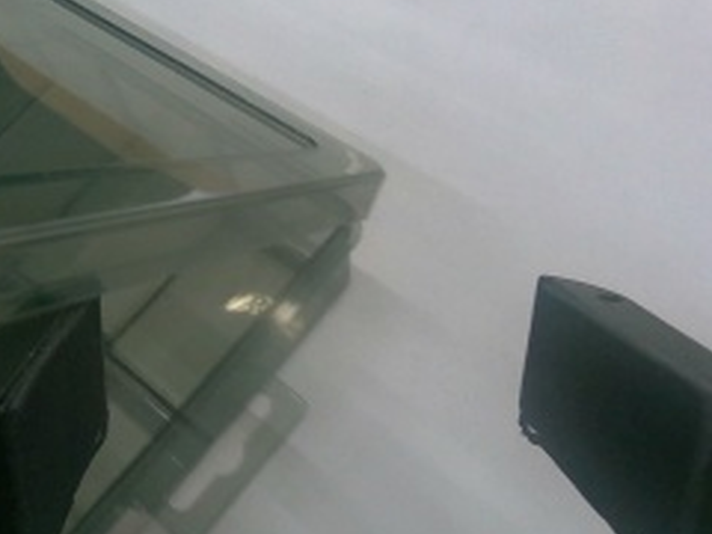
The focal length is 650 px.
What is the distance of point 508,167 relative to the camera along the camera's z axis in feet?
0.703

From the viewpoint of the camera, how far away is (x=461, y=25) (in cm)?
24.1

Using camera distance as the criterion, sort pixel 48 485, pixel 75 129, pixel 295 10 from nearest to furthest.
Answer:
pixel 48 485, pixel 75 129, pixel 295 10

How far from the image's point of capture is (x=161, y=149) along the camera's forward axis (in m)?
0.219

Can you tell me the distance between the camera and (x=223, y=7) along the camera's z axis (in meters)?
0.251

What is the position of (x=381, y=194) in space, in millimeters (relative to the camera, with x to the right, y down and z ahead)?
(7, -23, 211)

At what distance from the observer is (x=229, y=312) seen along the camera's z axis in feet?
0.634

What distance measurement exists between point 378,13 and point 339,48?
0.021 m

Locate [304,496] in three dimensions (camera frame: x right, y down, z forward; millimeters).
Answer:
(-14, 62, 171)

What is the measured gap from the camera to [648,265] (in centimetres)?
19.8

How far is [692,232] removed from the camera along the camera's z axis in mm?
203

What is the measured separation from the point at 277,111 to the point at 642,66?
12.0 cm

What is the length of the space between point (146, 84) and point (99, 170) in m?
0.042

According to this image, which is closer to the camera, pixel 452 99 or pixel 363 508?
pixel 363 508

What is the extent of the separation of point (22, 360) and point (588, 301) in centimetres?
7.1

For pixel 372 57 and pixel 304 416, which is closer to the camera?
pixel 304 416

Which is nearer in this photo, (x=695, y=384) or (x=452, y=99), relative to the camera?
(x=695, y=384)

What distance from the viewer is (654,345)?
0.263ft

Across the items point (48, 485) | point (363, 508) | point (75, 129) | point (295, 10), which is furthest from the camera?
point (295, 10)

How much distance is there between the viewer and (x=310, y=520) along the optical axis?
16.8cm

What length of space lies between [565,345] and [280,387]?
10.9 cm

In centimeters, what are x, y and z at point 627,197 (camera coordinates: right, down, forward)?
(8.0, -2.1, 20.8)

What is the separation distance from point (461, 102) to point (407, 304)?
0.249 ft
